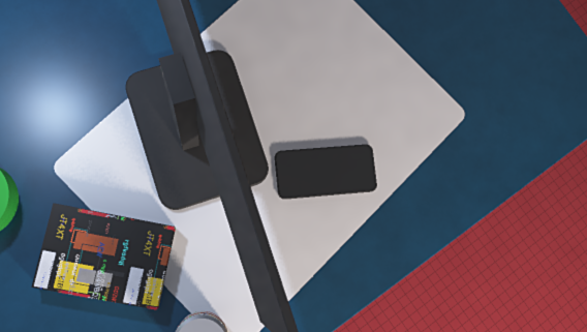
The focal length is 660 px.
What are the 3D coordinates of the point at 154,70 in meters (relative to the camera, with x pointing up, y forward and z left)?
(0.145, 0.998, 0.212)

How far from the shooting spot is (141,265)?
0.93 meters

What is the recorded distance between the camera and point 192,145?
0.97 m

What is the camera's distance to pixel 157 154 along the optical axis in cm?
97.8

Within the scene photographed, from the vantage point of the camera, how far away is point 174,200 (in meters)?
0.97

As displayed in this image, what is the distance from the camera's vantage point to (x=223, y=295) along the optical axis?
96.7cm

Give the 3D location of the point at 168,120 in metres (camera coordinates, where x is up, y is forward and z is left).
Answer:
(0.069, 0.989, 0.187)

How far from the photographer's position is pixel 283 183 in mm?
996

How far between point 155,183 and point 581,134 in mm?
690

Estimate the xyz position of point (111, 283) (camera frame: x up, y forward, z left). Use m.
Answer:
(-0.165, 0.921, 0.255)

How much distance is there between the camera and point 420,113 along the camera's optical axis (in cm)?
105.1

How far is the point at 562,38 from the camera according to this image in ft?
3.62

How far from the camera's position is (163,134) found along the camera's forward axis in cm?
98.4
